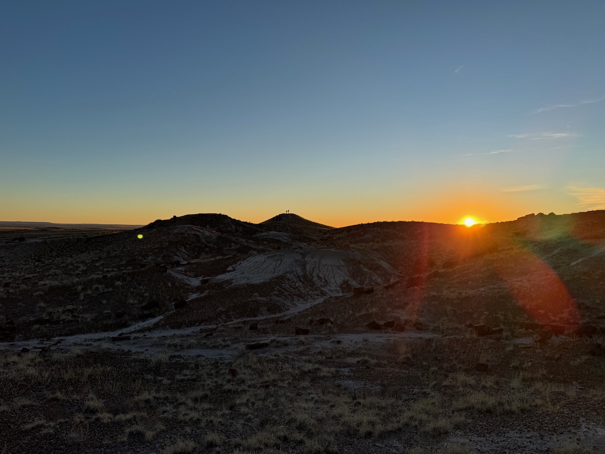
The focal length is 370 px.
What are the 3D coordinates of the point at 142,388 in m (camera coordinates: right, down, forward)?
(-6.04, 6.10, 13.82)

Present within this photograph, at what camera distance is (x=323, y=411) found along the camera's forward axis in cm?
1161

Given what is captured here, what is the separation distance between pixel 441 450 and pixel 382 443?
4.83 ft

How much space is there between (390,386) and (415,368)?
8.28 ft

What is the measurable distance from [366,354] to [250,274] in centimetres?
2535

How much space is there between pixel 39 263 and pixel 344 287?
130 feet

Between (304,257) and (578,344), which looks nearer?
(578,344)

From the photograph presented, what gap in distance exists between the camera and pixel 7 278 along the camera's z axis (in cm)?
3859

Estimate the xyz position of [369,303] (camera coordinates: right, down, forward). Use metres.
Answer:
(5.24, 5.98, 28.77)

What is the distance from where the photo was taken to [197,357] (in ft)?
60.5

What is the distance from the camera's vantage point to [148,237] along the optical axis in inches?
2261

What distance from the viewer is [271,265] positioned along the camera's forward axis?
4297 cm

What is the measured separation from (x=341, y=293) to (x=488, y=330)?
2094 centimetres

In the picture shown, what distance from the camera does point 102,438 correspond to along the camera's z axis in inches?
387

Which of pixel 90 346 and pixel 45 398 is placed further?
pixel 90 346

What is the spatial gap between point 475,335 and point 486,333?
64 centimetres

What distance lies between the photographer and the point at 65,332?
26141 mm

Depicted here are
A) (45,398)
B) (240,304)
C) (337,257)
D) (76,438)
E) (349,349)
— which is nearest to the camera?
(76,438)

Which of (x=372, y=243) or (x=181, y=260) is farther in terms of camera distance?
(x=372, y=243)

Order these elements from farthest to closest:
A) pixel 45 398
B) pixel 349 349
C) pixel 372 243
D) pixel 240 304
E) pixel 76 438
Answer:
1. pixel 372 243
2. pixel 240 304
3. pixel 349 349
4. pixel 45 398
5. pixel 76 438

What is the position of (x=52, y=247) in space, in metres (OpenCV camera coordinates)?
(-39.86, 3.21, 58.41)

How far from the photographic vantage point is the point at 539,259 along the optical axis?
30.6 m

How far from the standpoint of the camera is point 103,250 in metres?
54.3
